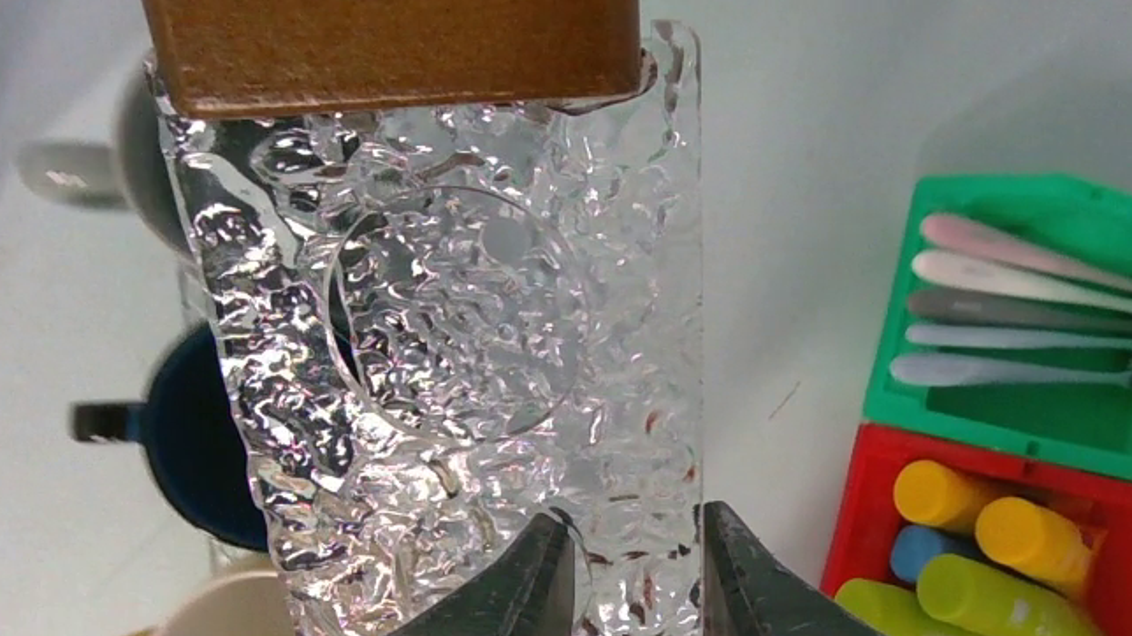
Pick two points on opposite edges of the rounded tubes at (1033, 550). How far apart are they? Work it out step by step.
Real size ≈ 2.8 cm
Endpoints: (1022, 574), (1052, 512)
Apparent size = sqrt((1052 - 1022)^2 + (574 - 512)^2) = 69 px
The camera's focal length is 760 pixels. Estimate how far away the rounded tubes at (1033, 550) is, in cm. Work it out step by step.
Distance = focal length * real size / apparent size = 760 * 2.8 / 69 = 30.8 cm
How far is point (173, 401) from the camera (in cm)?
27.0
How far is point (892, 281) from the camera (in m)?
0.386
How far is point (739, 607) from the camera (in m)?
0.091
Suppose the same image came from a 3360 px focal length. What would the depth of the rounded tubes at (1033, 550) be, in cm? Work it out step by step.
Distance = focal length * real size / apparent size = 3360 * 2.8 / 69 = 136.3 cm
